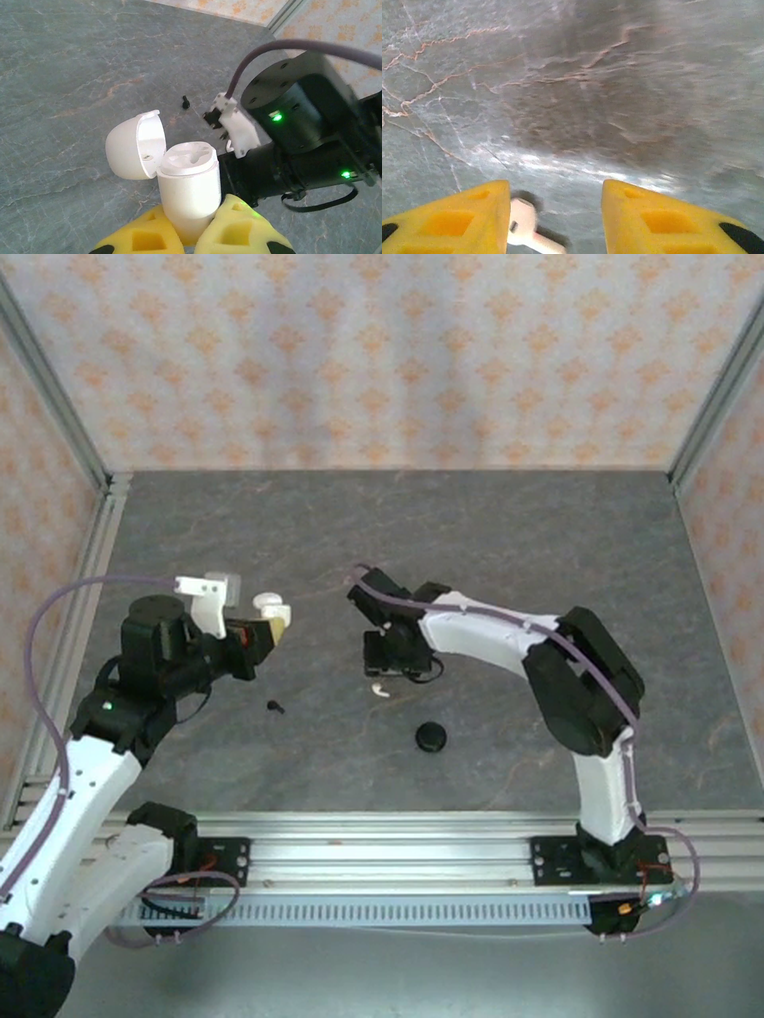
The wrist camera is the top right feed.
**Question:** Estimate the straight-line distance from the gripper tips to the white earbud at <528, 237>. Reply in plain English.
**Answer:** The separation between the fingertips and the white earbud at <528, 237> measures 36 mm.

